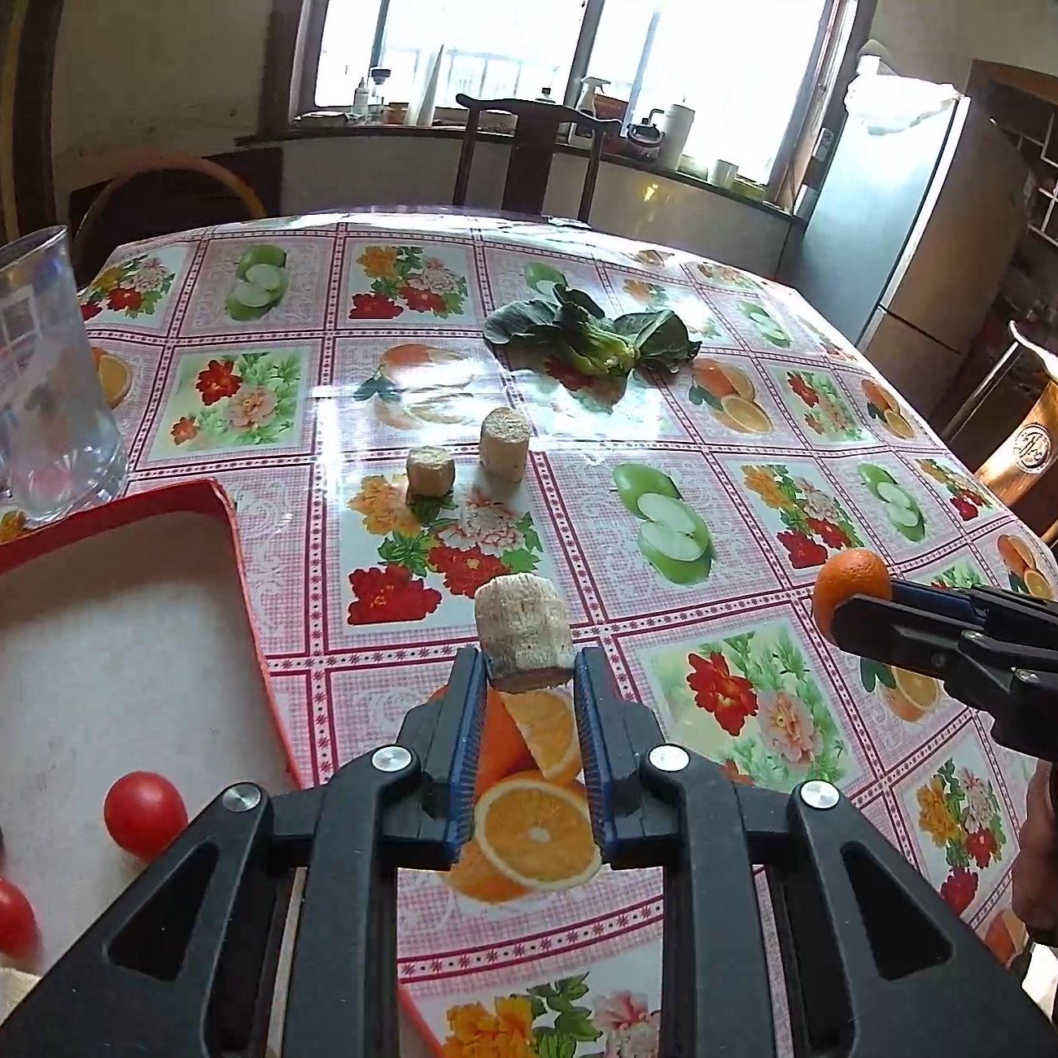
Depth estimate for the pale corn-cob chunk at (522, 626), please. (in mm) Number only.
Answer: 122
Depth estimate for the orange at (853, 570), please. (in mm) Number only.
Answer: 140
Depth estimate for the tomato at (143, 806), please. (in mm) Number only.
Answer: 106
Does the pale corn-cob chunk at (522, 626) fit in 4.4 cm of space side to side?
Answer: Yes.
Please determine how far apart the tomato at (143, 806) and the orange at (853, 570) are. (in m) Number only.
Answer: 0.243
